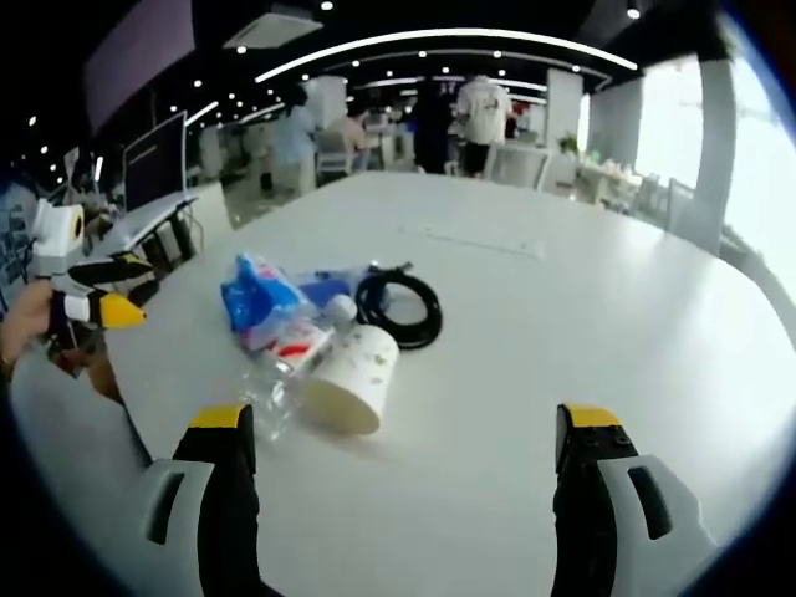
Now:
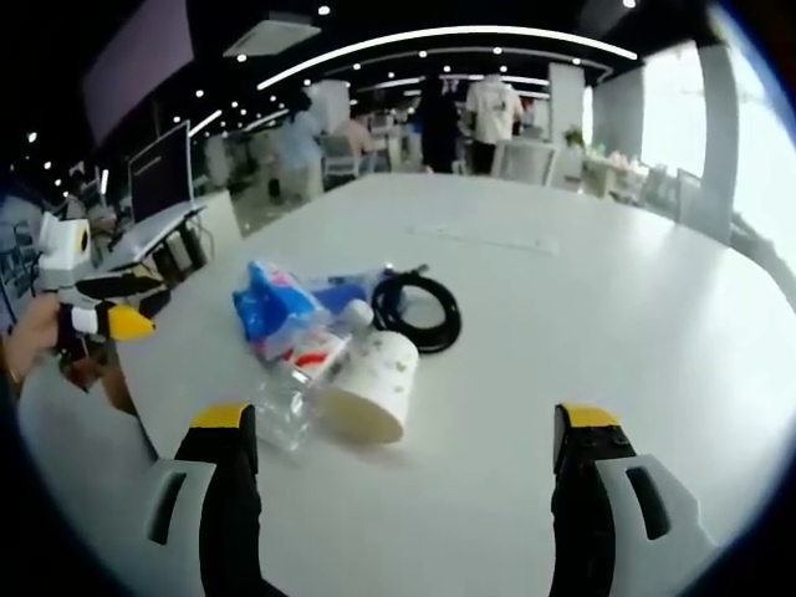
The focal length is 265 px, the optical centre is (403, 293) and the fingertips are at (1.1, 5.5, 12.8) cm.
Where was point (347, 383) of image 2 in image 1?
[327, 374]
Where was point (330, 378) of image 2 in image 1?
[311, 368]
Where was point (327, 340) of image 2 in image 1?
[311, 332]
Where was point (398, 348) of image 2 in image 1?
[377, 342]
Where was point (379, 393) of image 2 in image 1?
[358, 384]
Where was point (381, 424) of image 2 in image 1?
[358, 415]
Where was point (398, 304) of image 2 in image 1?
[381, 300]
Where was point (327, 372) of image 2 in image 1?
[309, 363]
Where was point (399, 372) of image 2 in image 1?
[378, 365]
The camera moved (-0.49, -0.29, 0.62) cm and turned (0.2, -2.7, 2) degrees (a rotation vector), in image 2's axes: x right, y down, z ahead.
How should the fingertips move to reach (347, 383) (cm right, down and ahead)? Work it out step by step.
Match in image 1: (327, 374)
Lens distortion: small
Corrected for the turn = (327, 374) rotated by (-0.2, 2.7, -2) degrees = (343, 376)
Parallax in y = 376 - 383 = -7 px, too small to triangulate
Depth ≈ 17.4 cm
Right of the camera ≈ -3.9 cm
Down from the camera ≈ 6.3 cm
Offset = (right, down, depth) - fingertips = (-3.9, 6.3, 17.4) - (1.1, 5.5, 12.8) = (-5.0, 0.8, 4.6) cm
Between the fingers? no
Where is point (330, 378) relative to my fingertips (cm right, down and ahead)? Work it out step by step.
Match in image 1: (311, 368)
Lens distortion: small
Corrected for the turn = (311, 368) rotated by (-0.2, 2.7, -2) degrees = (327, 371)
Parallax in y = 371 - 378 = -7 px, too small to triangulate
Depth ≈ 21.2 cm
Right of the camera ≈ -6.2 cm
Down from the camera ≈ 7.2 cm
Offset = (right, down, depth) - fingertips = (-6.2, 7.2, 21.2) - (1.1, 5.5, 12.8) = (-7.3, 1.7, 8.4) cm
Between the fingers? no
